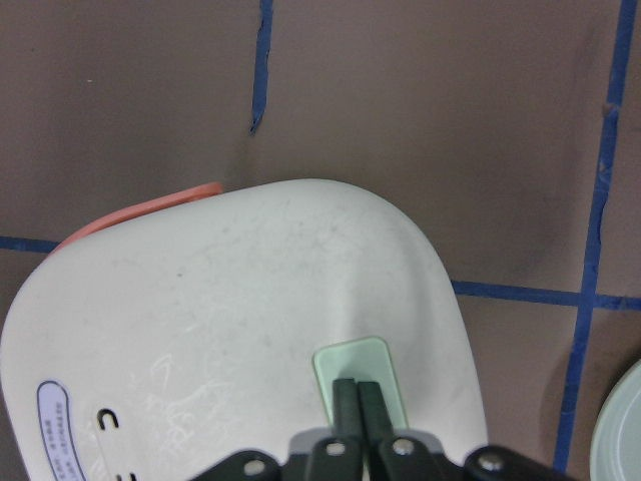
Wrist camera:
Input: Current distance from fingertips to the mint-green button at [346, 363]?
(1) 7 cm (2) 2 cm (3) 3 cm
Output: 2
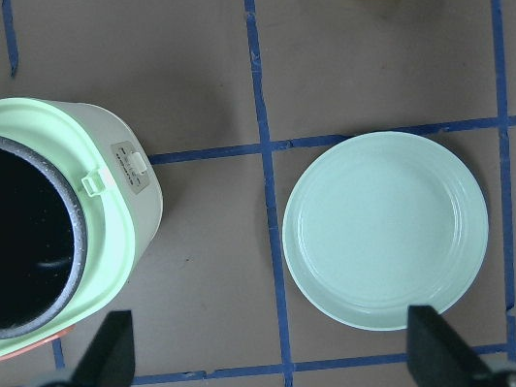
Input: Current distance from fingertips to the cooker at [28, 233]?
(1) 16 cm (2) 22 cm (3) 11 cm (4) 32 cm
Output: 4
